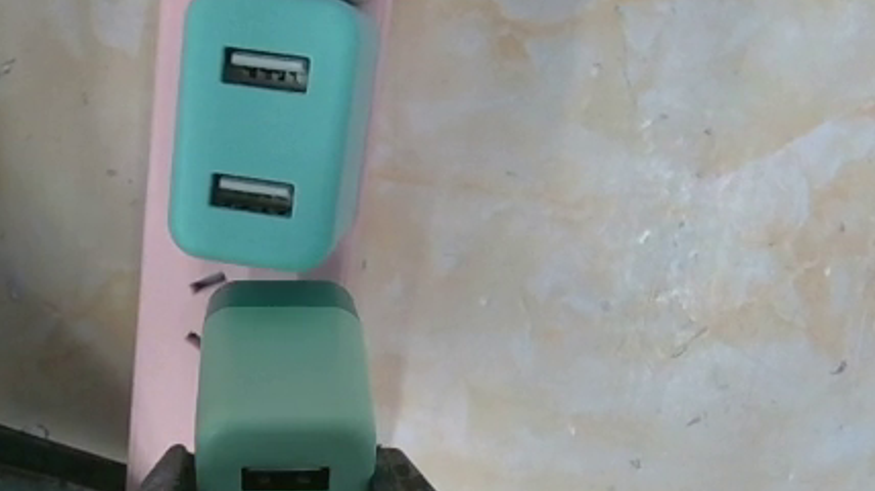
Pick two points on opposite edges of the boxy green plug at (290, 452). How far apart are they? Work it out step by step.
Actual size: about 2.4 cm
Endpoints: (195, 452), (375, 452)
Size in the image = 375 - 195 = 180 px
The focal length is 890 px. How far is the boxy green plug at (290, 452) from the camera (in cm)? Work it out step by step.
Depth = focal length * actual size / size in the image = 890 * 2.4 / 180 = 11.9 cm
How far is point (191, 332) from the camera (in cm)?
18.1
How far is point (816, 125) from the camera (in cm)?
18.7
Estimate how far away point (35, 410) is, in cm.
22.8
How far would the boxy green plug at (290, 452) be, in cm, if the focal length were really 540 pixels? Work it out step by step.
Depth = focal length * actual size / size in the image = 540 * 2.4 / 180 = 7.2 cm
